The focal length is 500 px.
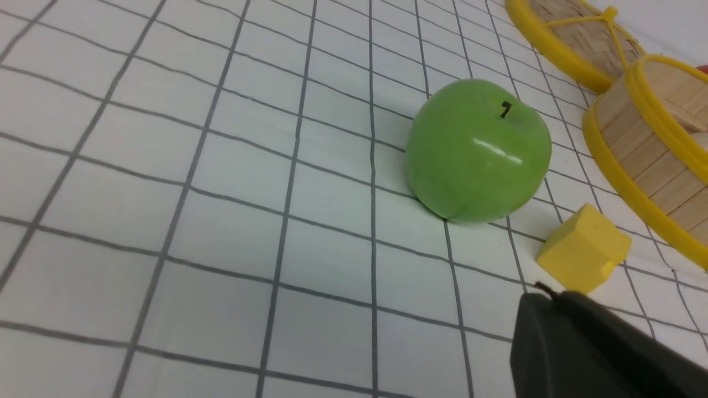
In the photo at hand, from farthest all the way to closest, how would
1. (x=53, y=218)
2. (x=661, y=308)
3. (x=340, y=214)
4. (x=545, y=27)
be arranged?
(x=545, y=27) → (x=661, y=308) → (x=340, y=214) → (x=53, y=218)

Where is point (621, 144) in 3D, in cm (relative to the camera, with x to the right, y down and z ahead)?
(21.6, -5.0, 41.0)

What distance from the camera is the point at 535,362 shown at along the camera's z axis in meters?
0.10

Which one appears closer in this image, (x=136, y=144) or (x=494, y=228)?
(x=136, y=144)

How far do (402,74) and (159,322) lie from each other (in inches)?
10.42

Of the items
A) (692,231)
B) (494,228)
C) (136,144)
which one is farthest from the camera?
(692,231)

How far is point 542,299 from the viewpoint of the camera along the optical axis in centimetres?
11.0

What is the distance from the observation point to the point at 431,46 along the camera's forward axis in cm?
43.2

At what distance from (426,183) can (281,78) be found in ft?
0.38

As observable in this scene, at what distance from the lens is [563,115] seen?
0.46m

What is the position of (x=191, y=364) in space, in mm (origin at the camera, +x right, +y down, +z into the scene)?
(-61, 58, 184)

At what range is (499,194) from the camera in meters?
0.26

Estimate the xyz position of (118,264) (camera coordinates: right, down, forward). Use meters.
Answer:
(-0.093, 0.023, 0.196)

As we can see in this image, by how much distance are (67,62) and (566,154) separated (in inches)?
14.12

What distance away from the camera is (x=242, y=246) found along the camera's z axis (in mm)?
224

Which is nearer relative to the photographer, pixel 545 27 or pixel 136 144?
pixel 136 144

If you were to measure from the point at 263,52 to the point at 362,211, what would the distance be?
0.429ft

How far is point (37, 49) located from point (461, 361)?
0.835 ft

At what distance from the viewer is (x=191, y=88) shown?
0.27 m

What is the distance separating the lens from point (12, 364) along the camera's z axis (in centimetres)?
16.0

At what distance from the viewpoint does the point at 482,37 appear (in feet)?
1.62

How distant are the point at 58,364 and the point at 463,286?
0.19m

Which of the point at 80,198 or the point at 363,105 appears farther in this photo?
the point at 363,105
